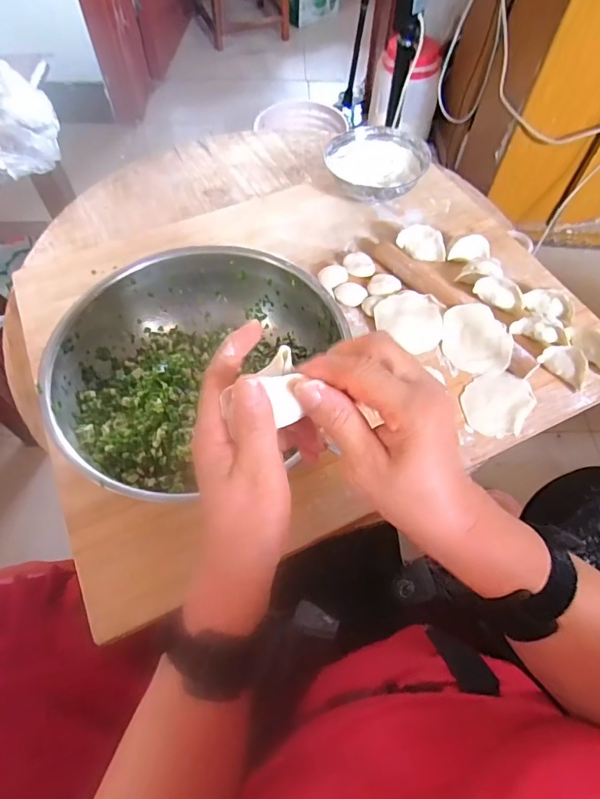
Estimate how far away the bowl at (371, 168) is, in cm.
67.9
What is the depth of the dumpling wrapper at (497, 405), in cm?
51.0
